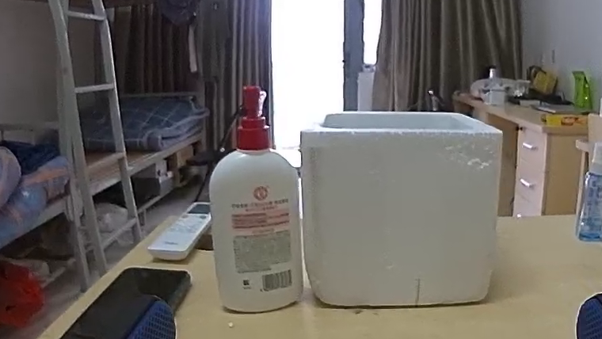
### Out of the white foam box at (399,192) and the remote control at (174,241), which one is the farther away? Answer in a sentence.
I'd go with the remote control.

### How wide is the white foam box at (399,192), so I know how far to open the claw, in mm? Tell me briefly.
169 millimeters

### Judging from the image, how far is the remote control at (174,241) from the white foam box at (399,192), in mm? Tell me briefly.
Close to 284 millimeters.

